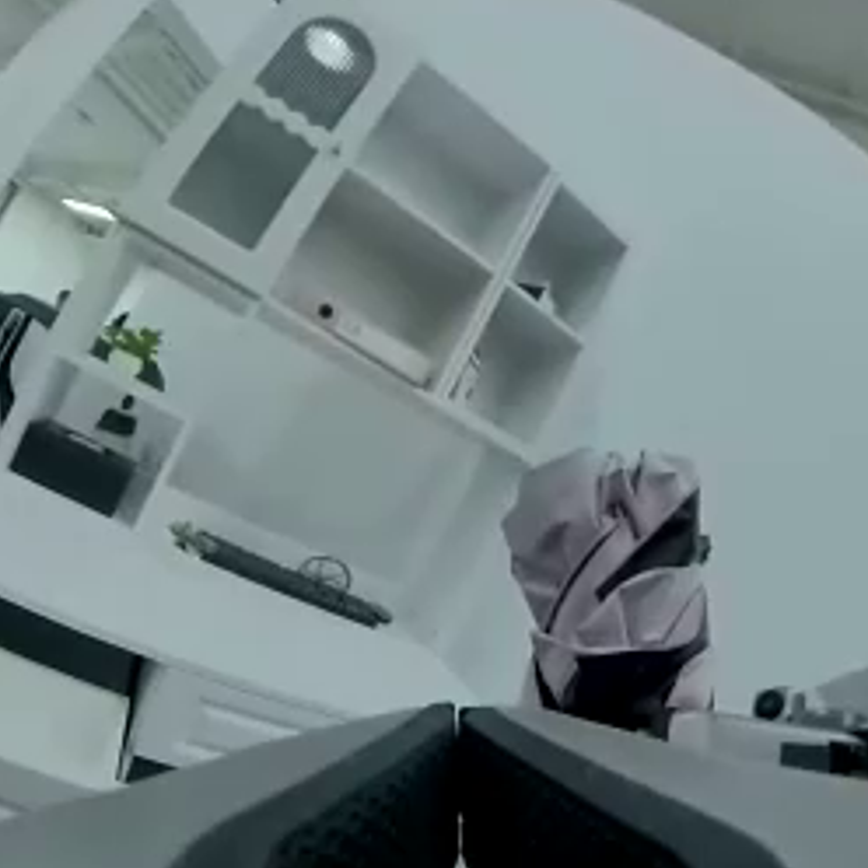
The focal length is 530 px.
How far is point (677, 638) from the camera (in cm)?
18.1
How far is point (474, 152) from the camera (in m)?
1.20
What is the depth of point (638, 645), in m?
0.18
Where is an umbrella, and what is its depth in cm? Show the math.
Position in the image: (610, 572)
Edges: (525, 595), (704, 587)
Apparent span = √((704 - 525)² + (595 - 587)²) = 179 px
Actual span ≈ 7.2 cm
Distance from the camera = focal length × actual span / apparent span = 530 × 7.2 / 179 = 21.3 cm
